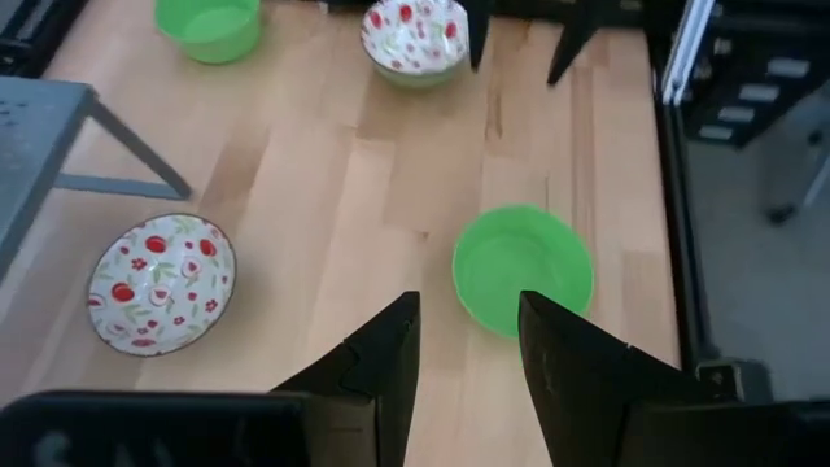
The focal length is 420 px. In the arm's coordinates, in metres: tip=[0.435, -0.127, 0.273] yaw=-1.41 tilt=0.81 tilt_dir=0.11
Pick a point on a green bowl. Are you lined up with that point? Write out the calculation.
Green bowl: at (520, 252)
Spot straight below the gripper: (416, 405)
Gap right in the image ≈ 0.101 m
Gap up in the image ≈ 0.138 m
Image right, in the arm's axes = (cos(yaw), sin(yaw)) = (cos(-1.41), sin(-1.41)) = (0.160, -0.987)
Image up, in the arm's axes = (-sin(yaw), cos(yaw)) = (0.987, 0.160)
Move = gap right × image right + gap up × image up = 0.101 × (0.160, -0.987) + 0.138 × (0.987, 0.160) = (0.152, -0.078) m
Target = tip + move = (0.435, -0.127) + (0.152, -0.078) = (0.587, -0.205) m
Distance to move = √(0.152² + (-0.078)²) = 0.171 m
Lined up (within 0.02 m)? 0.171 ≥ 0.02, so no
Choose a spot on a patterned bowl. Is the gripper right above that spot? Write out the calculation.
Patterned bowl: at (162, 278)
Spot straight below the gripper: (416, 405)
Gap right in the image ≈ -0.236 m
Gap up in the image ≈ 0.108 m
Image right, in the arm's axes = (cos(yaw), sin(yaw)) = (cos(-1.41), sin(-1.41)) = (0.160, -0.987)
Image up, in the arm's axes = (-sin(yaw), cos(yaw)) = (0.987, 0.160)
Move = gap right × image right + gap up × image up = -0.236 × (0.160, -0.987) + 0.108 × (0.987, 0.160) = (0.069, 0.250) m
Target = tip + move = (0.435, -0.127) + (0.069, 0.250) = (0.504, 0.123) m
Distance to move = √(0.069² + 0.250²) = 0.259 m
Lined up (within 0.02 m)? 0.259 ≥ 0.02, so no
